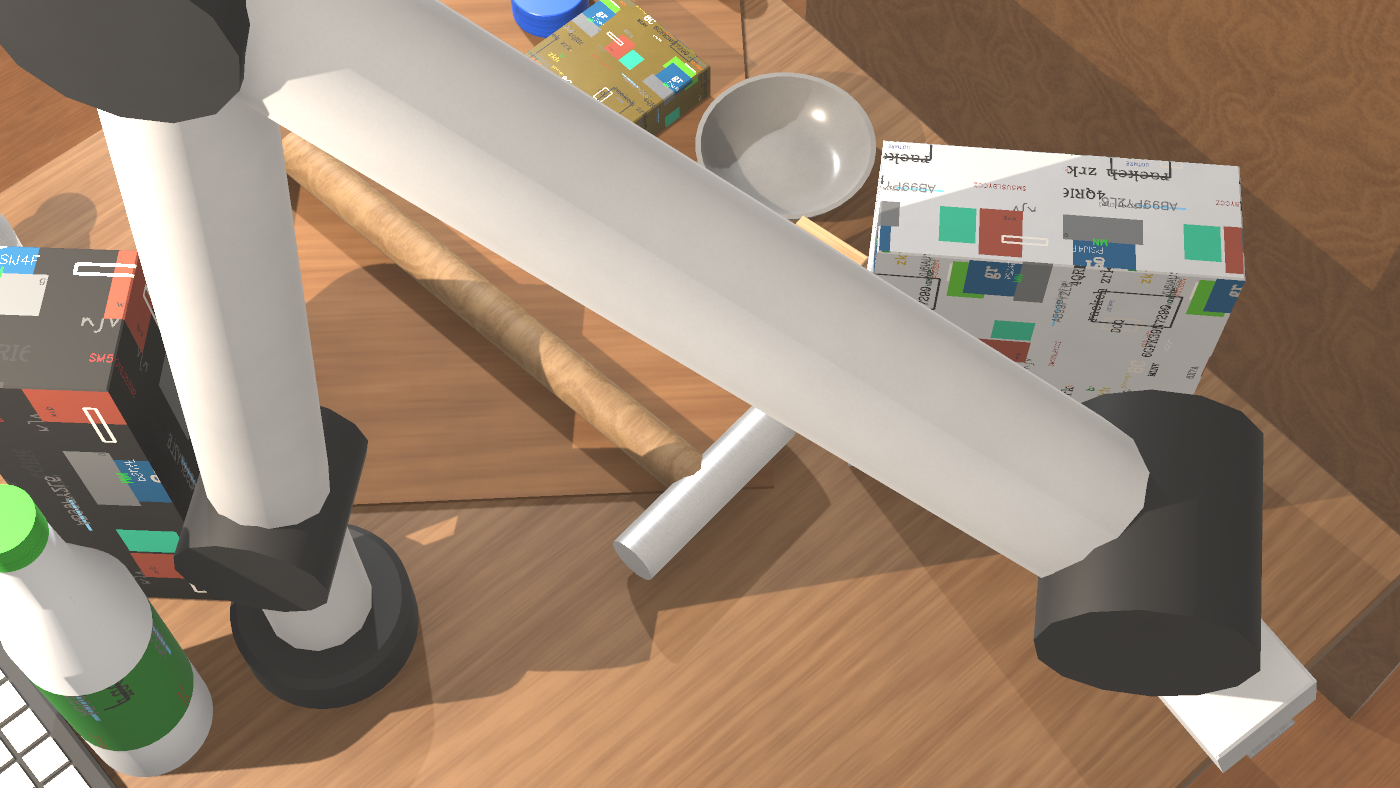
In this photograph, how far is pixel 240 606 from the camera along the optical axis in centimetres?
92.7

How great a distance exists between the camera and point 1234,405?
3.334 ft

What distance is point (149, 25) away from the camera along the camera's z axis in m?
0.48

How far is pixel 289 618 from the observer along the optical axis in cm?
88.1

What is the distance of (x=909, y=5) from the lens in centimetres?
148.4

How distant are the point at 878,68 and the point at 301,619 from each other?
2.828 feet

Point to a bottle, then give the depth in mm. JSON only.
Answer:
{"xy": [96, 646], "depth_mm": 798}

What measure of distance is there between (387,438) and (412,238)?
0.371 feet

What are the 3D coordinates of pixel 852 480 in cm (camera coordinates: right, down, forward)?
(8.0, 4.5, 99.6)

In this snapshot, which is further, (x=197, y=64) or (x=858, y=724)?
(x=858, y=724)

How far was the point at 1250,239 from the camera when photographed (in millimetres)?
1319

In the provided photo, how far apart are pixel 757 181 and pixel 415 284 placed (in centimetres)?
20.1

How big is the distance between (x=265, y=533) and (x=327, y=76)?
33.5 cm

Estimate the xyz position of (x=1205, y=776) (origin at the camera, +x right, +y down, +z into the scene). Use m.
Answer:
(0.424, 0.321, 1.596)

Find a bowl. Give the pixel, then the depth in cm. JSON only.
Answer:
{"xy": [788, 142], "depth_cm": 109.3}

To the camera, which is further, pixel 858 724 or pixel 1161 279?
pixel 858 724

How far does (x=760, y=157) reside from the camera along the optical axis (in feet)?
3.57

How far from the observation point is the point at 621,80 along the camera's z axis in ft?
3.56

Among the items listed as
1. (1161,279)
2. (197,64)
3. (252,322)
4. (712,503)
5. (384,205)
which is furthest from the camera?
(384,205)
